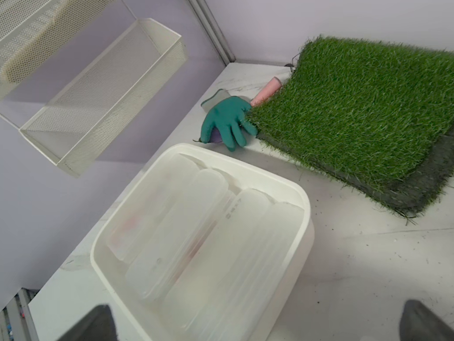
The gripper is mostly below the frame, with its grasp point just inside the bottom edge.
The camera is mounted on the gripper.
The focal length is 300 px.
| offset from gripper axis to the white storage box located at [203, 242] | left 3 inches, then down 10 inches |
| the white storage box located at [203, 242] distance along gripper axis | 12 inches |
